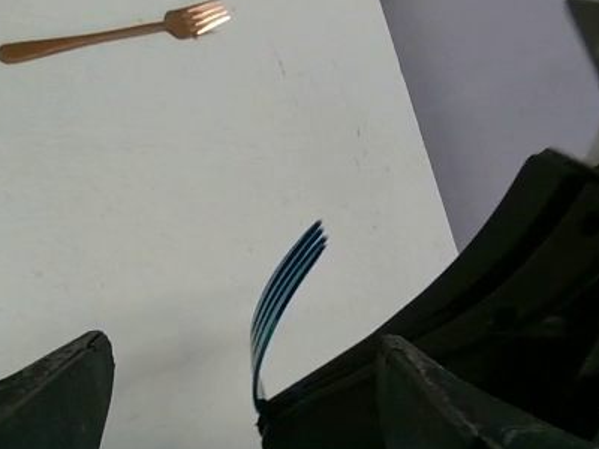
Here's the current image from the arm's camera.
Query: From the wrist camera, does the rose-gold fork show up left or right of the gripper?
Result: left
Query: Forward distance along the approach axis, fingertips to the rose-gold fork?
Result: about 31.9 cm
